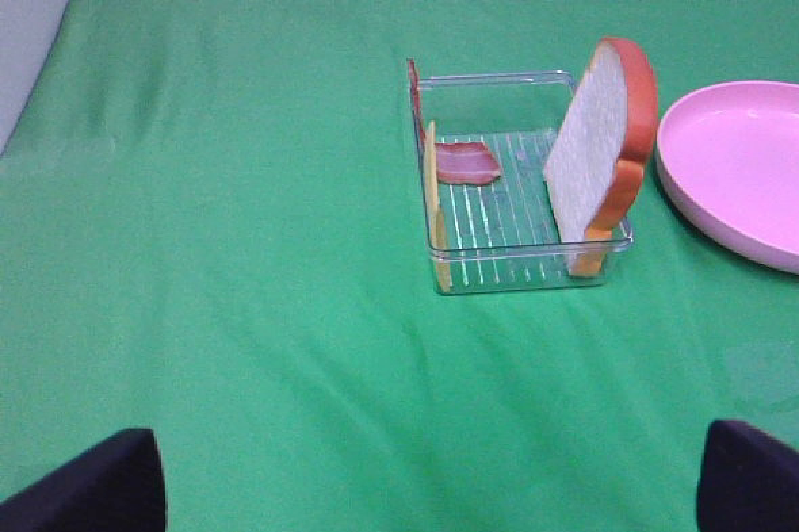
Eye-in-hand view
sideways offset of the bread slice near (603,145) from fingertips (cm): 11.2 right
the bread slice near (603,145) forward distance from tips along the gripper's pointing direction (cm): 32.0
